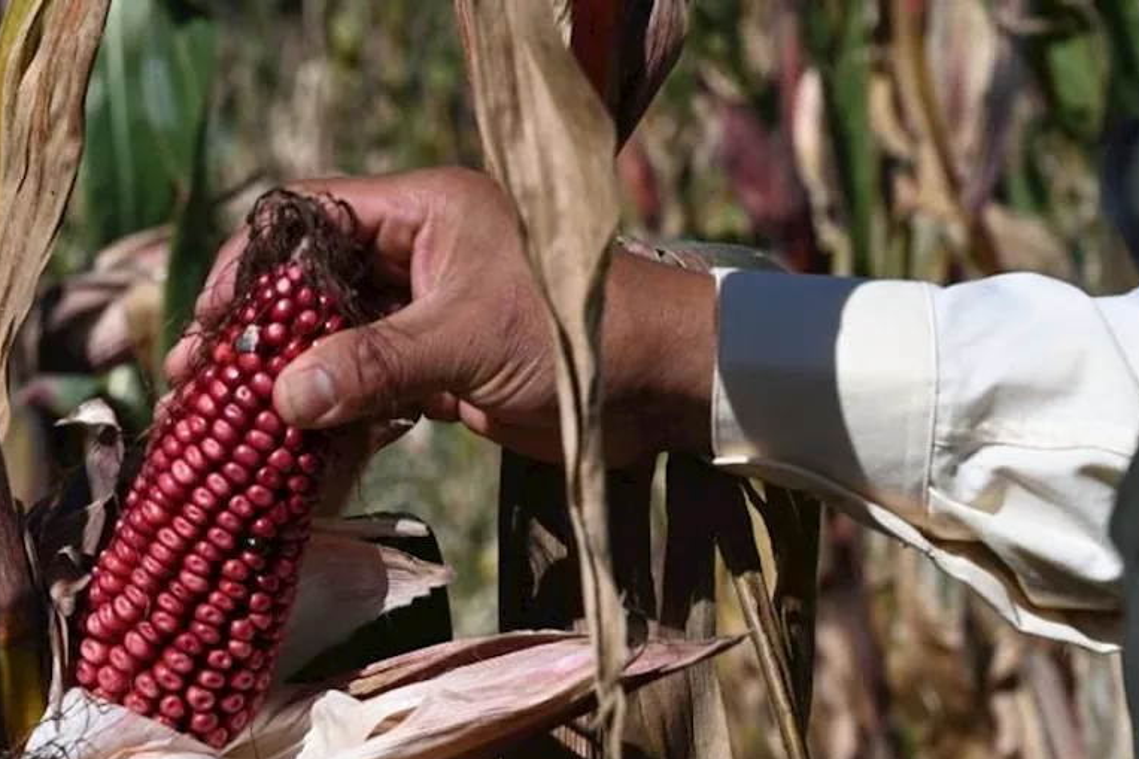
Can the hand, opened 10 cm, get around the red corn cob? yes
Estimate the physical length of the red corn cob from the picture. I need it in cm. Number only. 17.0
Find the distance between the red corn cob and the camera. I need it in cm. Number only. 99.4
